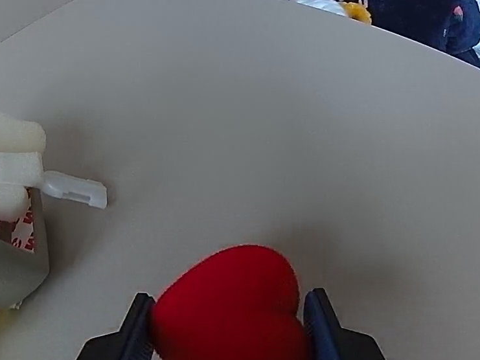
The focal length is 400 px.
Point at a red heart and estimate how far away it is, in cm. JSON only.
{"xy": [227, 329], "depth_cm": 10.3}
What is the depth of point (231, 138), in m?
0.203
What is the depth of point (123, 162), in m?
0.200
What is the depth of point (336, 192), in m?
0.175
